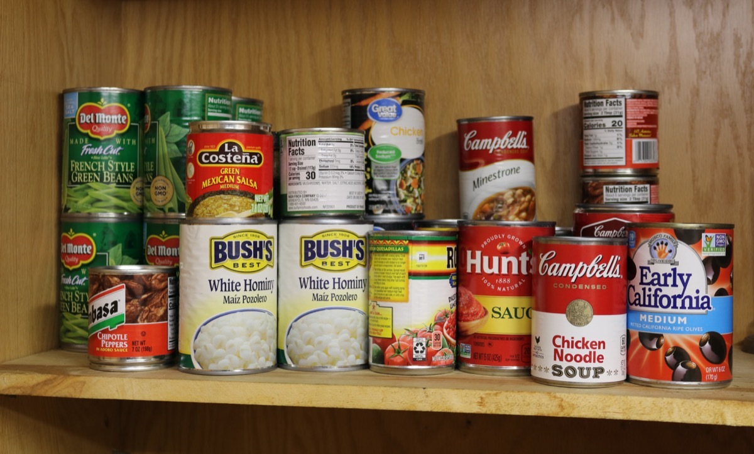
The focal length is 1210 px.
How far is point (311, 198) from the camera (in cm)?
94.1
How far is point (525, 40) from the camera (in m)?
1.100
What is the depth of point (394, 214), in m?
1.016
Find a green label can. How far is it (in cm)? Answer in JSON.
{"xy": [85, 256], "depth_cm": 101.9}
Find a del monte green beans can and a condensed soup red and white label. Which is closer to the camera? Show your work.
Del monte green beans can: at (102, 150), depth: about 102.1 cm
Condensed soup red and white label: at (578, 313), depth: about 88.2 cm
Compare the depths: 88.2 < 102.1
Closer to the camera: condensed soup red and white label
